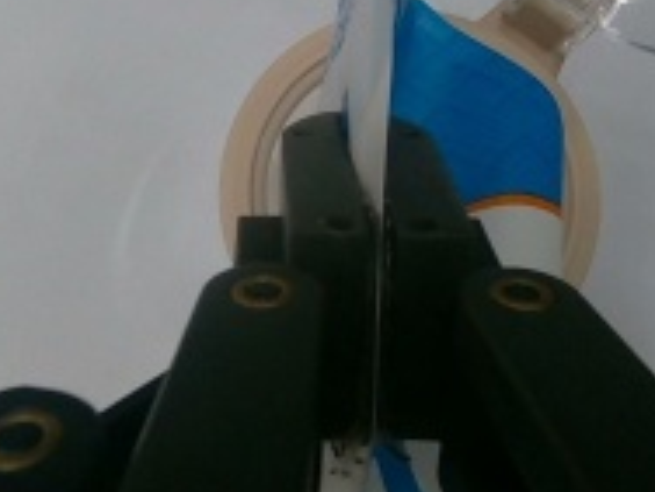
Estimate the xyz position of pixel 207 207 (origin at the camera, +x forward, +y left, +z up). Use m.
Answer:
(0.247, 0.040, 0.013)

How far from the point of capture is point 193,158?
24.8cm

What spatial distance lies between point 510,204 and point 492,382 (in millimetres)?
72

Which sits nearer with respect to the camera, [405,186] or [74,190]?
[405,186]

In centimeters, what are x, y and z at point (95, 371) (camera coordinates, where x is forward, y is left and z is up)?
(24.2, 7.4, -4.0)

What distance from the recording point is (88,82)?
24.7 centimetres

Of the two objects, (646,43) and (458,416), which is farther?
(646,43)

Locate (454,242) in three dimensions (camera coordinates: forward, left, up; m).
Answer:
(0.087, -0.014, 0.001)

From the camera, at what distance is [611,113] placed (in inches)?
10.19

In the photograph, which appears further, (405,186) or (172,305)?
(172,305)

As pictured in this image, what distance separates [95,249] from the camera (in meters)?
0.244

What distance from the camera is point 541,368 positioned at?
0.069m

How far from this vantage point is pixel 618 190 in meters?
0.257

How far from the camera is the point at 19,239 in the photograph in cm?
24.3

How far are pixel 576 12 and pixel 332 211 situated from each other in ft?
0.277

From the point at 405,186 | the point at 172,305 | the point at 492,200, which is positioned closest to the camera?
the point at 405,186

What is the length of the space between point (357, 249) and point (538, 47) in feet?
0.312

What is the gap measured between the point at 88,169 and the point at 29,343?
0.059 metres

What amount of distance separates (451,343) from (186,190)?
17.2 cm

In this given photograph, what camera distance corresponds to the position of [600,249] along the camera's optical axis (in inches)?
10.05

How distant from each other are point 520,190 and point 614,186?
133 millimetres

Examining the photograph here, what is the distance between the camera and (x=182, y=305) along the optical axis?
0.245 m

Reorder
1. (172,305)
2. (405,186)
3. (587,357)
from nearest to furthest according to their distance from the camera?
(587,357)
(405,186)
(172,305)
